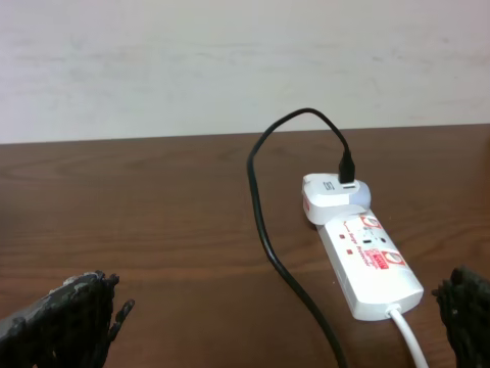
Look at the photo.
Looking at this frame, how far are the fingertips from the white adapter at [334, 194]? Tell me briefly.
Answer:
Roughly 10.9 in.
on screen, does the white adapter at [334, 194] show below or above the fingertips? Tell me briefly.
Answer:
In the 2D image, the white adapter at [334, 194] is above the fingertips.
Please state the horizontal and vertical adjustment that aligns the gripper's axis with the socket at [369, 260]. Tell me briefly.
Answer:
Move 3.4 in right and 4.6 in down.
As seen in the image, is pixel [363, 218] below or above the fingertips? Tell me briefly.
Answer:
Pixel [363, 218] appears above the fingertips in the image.
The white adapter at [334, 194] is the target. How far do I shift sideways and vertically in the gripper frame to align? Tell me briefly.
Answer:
Shift 2.6 in right and 3.6 in down.
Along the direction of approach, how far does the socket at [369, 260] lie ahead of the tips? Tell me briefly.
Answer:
Approx. 6.7 in.
